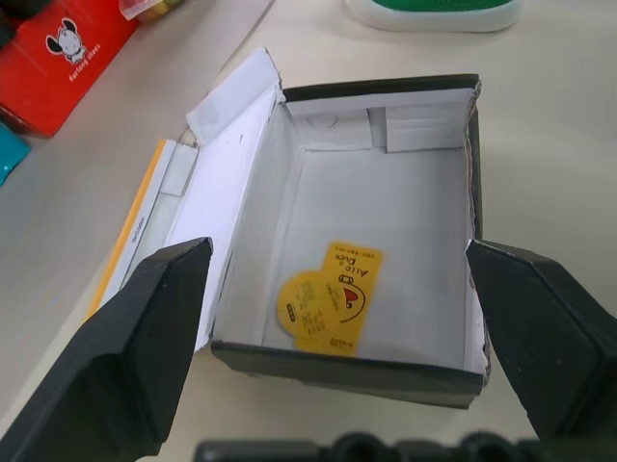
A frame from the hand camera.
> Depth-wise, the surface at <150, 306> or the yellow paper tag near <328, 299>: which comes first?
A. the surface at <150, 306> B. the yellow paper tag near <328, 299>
A.
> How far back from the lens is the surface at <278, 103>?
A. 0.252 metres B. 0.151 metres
A.
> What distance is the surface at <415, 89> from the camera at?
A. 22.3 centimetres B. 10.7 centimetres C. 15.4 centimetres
A.
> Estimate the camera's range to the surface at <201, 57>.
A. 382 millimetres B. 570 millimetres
A.
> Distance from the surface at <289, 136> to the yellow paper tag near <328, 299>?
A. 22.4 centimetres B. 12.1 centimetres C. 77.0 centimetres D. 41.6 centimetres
B.
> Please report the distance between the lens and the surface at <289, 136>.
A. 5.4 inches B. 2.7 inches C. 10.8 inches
C.
